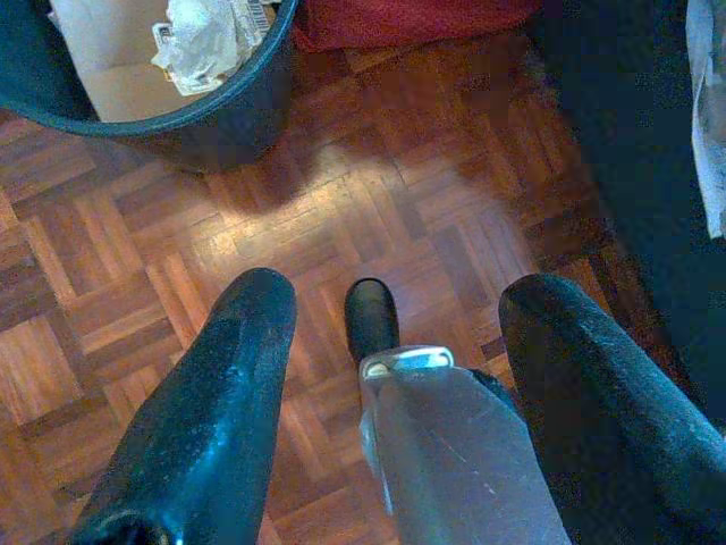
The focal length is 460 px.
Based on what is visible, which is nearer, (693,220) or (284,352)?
(284,352)

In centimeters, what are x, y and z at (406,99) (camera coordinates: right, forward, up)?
(5.8, 64.2, 24.4)

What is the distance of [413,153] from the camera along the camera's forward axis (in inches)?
25.35

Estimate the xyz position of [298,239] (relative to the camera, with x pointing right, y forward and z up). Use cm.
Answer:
(-9.3, 63.6, 4.6)

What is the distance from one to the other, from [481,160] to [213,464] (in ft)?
2.13

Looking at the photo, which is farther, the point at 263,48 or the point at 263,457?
the point at 263,48

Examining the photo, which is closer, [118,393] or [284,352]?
[284,352]

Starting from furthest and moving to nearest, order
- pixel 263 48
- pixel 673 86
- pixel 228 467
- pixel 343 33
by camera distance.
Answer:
pixel 343 33 > pixel 673 86 > pixel 263 48 > pixel 228 467

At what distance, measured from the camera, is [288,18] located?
36.0 centimetres

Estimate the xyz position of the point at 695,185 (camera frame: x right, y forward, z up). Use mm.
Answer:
(340, 463, 89)

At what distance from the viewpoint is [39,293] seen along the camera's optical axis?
623 millimetres

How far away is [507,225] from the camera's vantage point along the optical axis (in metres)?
0.65

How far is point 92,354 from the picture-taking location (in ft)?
2.05

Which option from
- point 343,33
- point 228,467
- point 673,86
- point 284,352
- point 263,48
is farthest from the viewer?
point 343,33

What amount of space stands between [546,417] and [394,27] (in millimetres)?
606

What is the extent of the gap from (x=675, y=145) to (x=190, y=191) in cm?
58.8

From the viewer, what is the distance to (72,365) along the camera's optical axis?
2.048 ft

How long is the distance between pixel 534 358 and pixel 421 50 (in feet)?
2.12

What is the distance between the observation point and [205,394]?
6.1 centimetres

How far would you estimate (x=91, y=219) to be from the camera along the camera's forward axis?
62.6cm

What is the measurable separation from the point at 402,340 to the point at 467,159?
0.895ft

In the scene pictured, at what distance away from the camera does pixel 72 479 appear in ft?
2.04

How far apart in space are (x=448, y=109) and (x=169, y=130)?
1.361ft
